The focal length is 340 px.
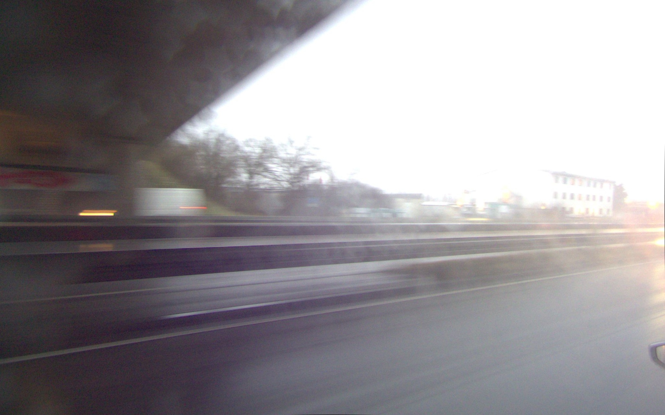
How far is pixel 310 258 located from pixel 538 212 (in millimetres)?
57497

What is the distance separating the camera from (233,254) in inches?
219

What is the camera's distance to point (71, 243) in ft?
15.5

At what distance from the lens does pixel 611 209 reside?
46.3 m

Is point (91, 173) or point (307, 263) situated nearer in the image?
point (307, 263)

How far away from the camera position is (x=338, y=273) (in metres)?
8.56

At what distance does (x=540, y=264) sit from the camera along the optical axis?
31.4ft

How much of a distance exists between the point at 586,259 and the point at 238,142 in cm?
3259

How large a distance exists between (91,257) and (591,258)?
13.3 meters

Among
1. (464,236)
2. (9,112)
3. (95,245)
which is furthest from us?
(9,112)

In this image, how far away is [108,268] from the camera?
4685 mm

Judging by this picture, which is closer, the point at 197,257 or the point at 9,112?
the point at 197,257

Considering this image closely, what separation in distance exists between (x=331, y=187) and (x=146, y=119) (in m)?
27.7

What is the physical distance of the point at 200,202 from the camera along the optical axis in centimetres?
2415

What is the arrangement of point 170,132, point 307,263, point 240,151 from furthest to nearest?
point 240,151, point 170,132, point 307,263

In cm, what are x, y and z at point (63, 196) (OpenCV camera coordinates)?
(-2126, -104, 2667)

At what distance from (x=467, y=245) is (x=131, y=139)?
16.2 metres

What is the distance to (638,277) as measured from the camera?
26.9 feet

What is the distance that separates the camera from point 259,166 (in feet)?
151

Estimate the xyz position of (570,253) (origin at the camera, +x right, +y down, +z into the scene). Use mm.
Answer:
(7951, 1416, 11531)

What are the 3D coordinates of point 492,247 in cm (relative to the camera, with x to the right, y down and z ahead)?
(414, 95, 897)

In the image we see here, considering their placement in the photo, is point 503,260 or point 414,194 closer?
point 503,260

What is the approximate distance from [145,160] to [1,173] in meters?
18.3
